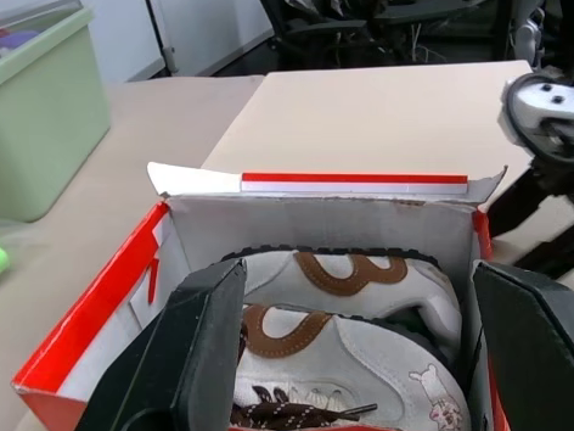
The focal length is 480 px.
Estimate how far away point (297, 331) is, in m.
0.224
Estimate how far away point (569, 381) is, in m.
0.065
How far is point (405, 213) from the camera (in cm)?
27.4
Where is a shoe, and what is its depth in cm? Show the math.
Pixel: (371, 287)
Edges: (249, 255), (461, 319)
Apparent size = √((461 - 249)² + (319 - 255)²) = 221 px
True size ≈ 11.9 cm
Distance from the camera = focal length · true size / apparent size = 480 · 11.9 / 221 = 25.8 cm
